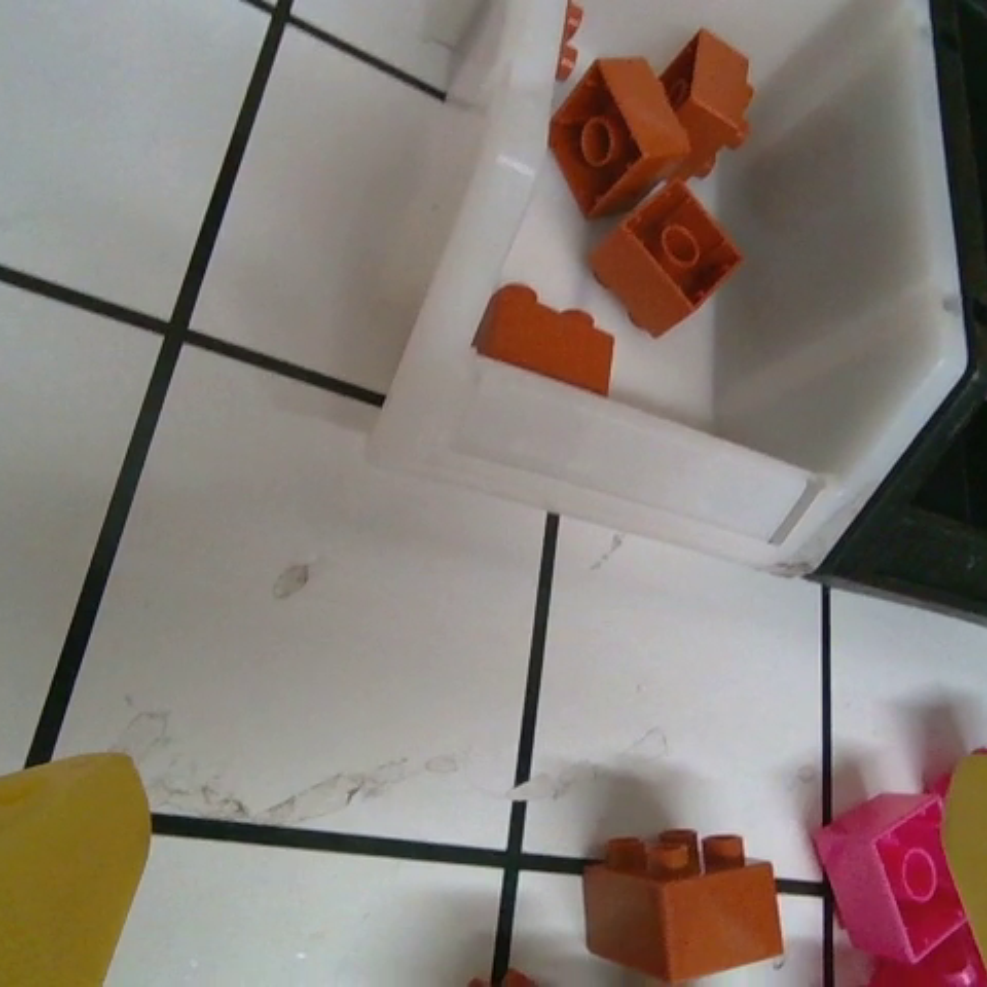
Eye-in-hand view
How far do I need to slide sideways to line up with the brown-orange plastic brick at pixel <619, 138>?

right 0.9 in

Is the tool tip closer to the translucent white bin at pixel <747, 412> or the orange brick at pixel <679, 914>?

the orange brick

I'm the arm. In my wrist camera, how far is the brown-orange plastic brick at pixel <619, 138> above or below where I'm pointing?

up 2.4 in

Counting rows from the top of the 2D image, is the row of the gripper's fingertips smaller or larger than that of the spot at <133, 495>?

larger

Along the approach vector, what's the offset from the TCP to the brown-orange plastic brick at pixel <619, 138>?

7.1 in

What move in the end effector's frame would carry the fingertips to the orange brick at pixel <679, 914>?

right 1.1 in, down 3.1 in and forward 1.7 in

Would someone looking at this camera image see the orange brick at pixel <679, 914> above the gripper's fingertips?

no

